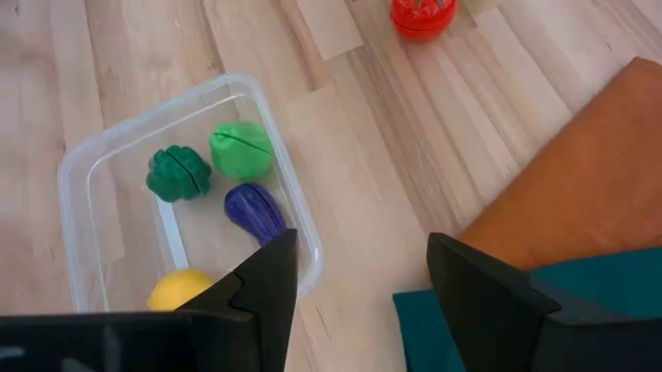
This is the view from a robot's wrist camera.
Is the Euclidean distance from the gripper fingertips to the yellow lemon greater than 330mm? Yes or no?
No
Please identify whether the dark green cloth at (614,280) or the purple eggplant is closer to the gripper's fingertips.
The purple eggplant
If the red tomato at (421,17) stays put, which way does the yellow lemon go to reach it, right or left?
Right
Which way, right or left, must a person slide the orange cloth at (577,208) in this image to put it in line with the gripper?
Left
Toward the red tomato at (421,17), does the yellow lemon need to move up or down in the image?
Up
